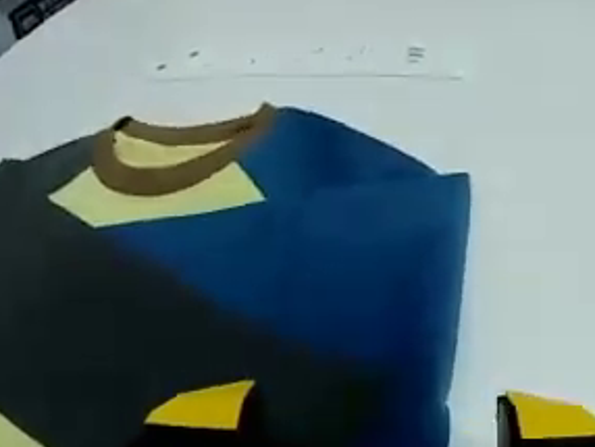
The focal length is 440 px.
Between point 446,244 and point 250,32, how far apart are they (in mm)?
316

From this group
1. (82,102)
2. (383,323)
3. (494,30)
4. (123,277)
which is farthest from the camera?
(82,102)

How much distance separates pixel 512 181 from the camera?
8.14 inches

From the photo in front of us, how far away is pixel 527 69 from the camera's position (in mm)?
277

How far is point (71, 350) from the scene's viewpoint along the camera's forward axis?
0.601ft

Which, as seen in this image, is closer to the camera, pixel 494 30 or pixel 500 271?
pixel 500 271

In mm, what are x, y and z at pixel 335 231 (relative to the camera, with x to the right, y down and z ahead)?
(17, 4, 197)

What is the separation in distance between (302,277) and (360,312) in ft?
0.10

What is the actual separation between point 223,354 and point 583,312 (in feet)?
0.48

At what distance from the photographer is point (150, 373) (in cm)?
16.9

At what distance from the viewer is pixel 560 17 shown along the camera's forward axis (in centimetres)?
33.6

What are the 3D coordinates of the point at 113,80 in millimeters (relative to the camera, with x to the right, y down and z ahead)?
(-185, -136, 389)

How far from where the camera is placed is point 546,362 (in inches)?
5.59

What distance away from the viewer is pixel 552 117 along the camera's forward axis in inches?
9.30

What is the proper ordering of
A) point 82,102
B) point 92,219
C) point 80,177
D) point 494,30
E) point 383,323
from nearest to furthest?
point 383,323 → point 92,219 → point 80,177 → point 494,30 → point 82,102

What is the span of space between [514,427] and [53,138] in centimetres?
38.2

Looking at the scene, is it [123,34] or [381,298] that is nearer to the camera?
[381,298]

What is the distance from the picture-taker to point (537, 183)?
0.20 metres

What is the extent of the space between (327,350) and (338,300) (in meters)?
0.02

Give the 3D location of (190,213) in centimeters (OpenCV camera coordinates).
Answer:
(-5.7, -0.5, 23.0)

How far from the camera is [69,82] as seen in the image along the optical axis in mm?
419

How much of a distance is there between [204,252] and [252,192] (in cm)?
4.2

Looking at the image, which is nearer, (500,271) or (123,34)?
(500,271)
